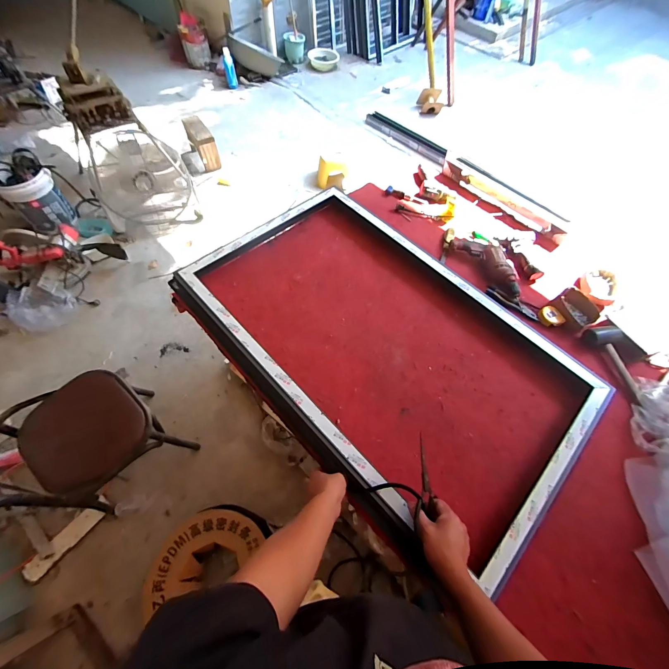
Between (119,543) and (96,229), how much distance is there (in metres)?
1.885

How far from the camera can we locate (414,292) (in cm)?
104.6

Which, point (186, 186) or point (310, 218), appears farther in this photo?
point (186, 186)

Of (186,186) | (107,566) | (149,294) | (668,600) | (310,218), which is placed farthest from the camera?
(186,186)

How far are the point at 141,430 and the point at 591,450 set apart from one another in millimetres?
1439

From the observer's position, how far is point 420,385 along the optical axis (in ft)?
2.955

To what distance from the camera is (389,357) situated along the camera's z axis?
930 millimetres

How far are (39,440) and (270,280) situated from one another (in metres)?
0.978

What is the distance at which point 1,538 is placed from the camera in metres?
1.351

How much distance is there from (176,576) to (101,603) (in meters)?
0.364

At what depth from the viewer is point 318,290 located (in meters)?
1.034

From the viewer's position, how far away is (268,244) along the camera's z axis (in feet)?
3.664

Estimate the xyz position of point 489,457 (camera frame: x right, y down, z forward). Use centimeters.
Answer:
(40.5, 32.2, 81.8)

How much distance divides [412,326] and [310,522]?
0.627 meters

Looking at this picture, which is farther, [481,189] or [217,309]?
[481,189]

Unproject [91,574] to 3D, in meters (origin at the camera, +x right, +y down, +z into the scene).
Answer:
(-0.991, 0.979, 1.283)

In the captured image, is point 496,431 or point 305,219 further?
point 305,219

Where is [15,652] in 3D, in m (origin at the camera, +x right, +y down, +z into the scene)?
(-1.084, 1.080, 1.067)

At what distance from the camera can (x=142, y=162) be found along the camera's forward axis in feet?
6.308

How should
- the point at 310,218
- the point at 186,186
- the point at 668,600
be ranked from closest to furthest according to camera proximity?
the point at 668,600 → the point at 310,218 → the point at 186,186

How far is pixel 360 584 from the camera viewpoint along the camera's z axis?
134.5cm

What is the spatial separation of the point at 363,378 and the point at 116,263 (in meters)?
1.914

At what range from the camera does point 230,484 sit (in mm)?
1458
